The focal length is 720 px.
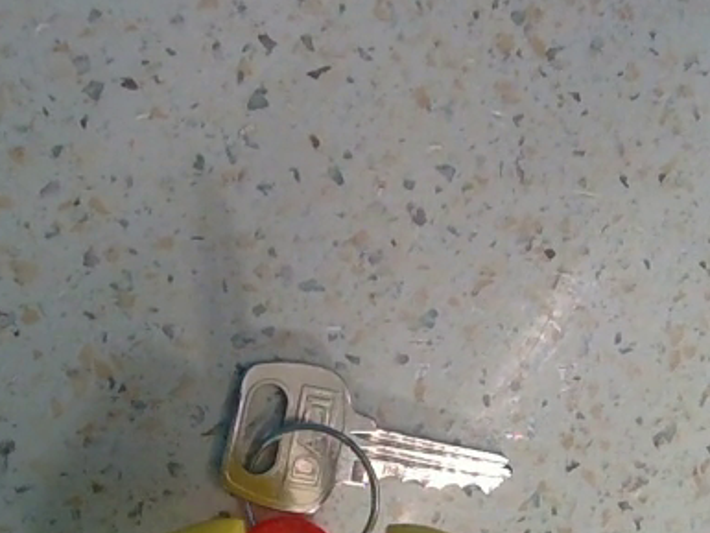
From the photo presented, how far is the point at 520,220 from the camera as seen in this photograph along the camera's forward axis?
13.6 centimetres

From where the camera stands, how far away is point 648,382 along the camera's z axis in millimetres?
143

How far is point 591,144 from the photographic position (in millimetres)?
141

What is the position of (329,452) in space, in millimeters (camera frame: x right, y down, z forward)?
(-4, 32, 122)

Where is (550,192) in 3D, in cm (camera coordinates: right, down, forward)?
(3.6, -1.4, 13.8)

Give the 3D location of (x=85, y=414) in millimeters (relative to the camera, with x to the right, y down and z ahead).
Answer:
(-43, 23, 110)

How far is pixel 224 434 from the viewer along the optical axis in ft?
0.382

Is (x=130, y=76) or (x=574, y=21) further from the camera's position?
(x=574, y=21)

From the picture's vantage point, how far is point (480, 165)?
5.26 inches

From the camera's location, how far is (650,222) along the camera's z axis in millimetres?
145

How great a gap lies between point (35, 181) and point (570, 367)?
100 millimetres

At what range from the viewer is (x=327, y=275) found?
123 mm

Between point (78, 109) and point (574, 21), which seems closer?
point (78, 109)

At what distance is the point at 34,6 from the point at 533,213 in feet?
0.304

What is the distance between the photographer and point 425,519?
12.7 centimetres

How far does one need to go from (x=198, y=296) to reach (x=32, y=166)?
3.3 centimetres

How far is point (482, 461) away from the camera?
0.131 metres

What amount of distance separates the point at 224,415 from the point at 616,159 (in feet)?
0.292

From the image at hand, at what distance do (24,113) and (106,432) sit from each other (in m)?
0.052

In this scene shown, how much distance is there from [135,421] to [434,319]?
54 mm

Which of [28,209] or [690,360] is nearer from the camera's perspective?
[28,209]
